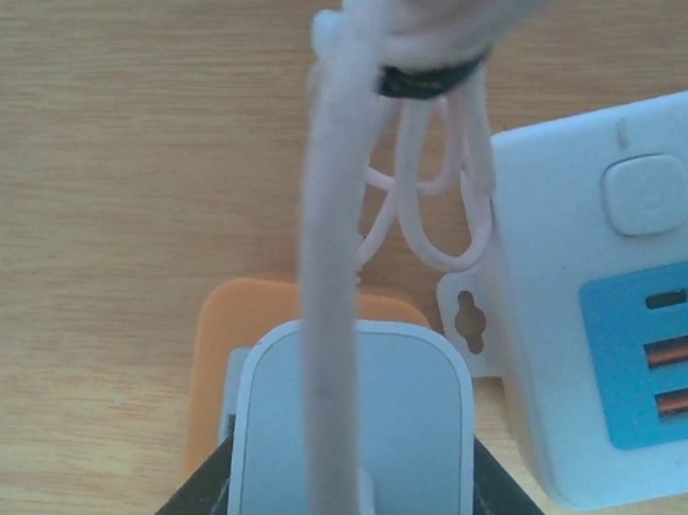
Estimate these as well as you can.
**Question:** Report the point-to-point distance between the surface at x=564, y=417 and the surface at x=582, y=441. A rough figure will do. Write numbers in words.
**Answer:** Six millimetres

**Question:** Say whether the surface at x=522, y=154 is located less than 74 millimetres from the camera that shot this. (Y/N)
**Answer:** N

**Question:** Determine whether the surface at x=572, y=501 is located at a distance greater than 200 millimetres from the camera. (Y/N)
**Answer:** N

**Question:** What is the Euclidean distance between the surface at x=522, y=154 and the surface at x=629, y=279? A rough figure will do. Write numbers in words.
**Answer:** Thirty-two millimetres

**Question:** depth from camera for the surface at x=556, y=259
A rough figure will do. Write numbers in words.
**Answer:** One hundred eleven millimetres

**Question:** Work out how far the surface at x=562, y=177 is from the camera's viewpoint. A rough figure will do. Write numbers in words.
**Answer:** One hundred eleven millimetres

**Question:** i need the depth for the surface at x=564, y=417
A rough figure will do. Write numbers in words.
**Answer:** One hundred eleven millimetres

